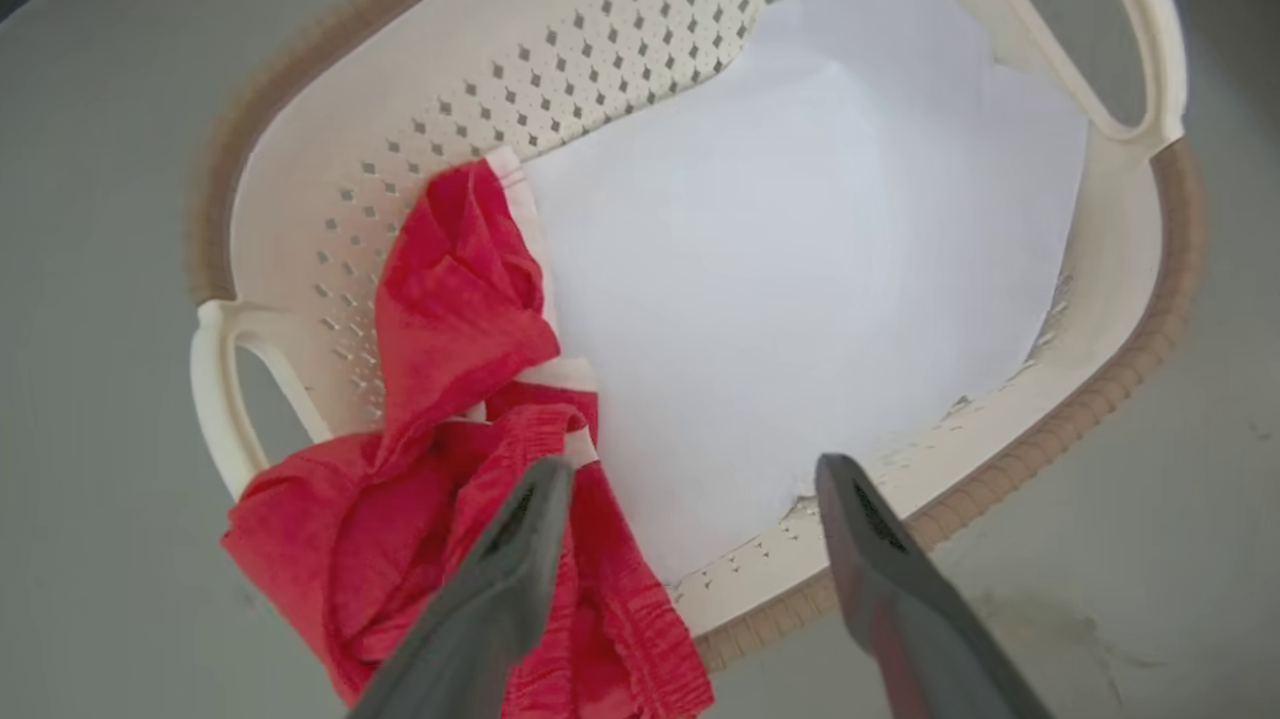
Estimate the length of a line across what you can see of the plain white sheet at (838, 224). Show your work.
True size ≈ 21.0 cm
Edges: (599, 380), (1055, 85)
Size in pixels = √((1055 - 599)² + (380 - 85)²) = 543 px
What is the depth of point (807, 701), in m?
0.327
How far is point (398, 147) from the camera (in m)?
0.238
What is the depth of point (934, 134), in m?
0.260
